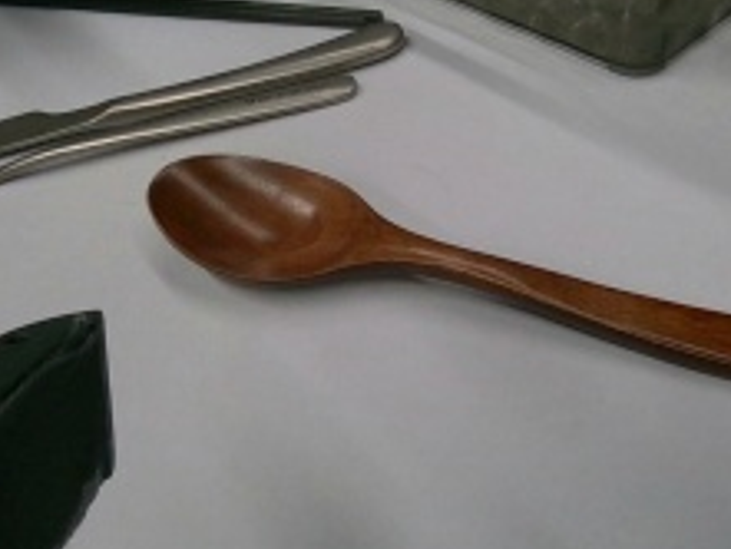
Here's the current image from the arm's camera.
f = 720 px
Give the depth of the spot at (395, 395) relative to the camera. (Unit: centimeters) 16.1
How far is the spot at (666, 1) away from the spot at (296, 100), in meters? 0.118
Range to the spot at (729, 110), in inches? 8.0
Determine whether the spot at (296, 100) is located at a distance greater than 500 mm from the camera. no
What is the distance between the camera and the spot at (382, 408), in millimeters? 159
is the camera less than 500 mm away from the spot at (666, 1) yes
